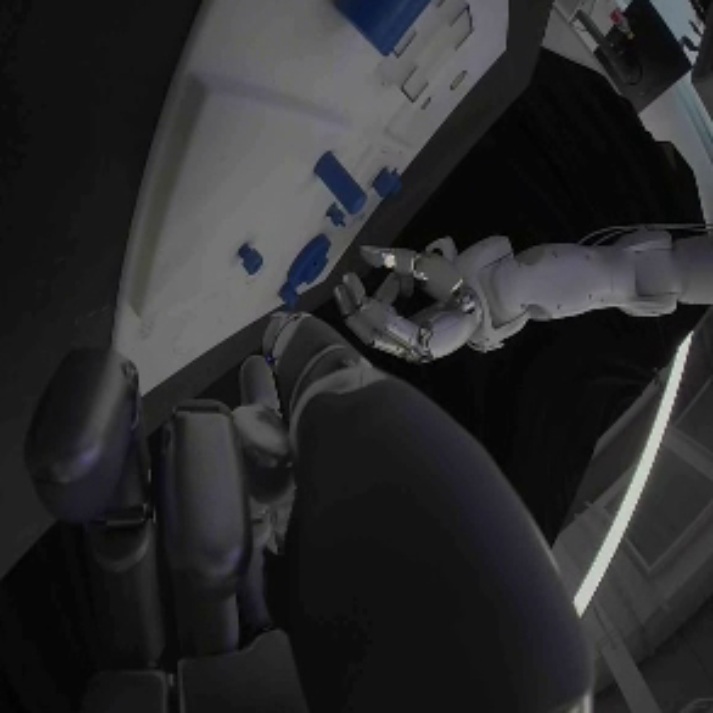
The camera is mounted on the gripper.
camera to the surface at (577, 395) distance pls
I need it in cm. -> 114.8
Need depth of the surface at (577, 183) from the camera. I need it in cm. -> 118.2
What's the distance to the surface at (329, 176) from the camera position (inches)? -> 7.9
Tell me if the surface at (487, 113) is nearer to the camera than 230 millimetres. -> no
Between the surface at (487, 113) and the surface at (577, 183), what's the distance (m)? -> 0.964
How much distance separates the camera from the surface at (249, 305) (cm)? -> 31.8
